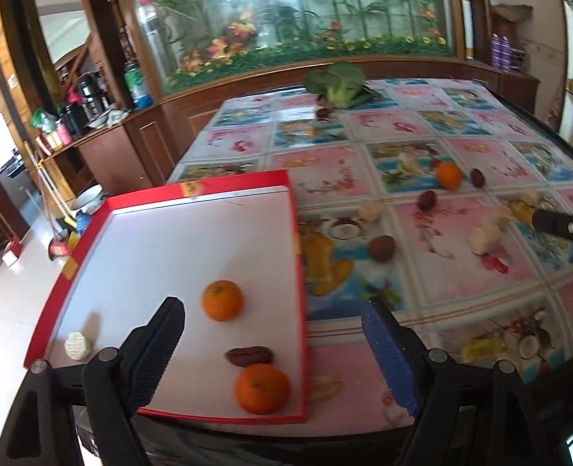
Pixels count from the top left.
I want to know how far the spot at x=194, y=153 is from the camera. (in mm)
about 446 mm
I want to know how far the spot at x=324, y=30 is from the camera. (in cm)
about 111.4 cm
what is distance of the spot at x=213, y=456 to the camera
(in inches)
about 4.9 in
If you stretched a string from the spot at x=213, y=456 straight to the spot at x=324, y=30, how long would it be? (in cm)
about 158.9 cm
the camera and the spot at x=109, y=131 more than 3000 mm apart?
no
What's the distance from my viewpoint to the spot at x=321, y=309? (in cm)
about 20.3 cm
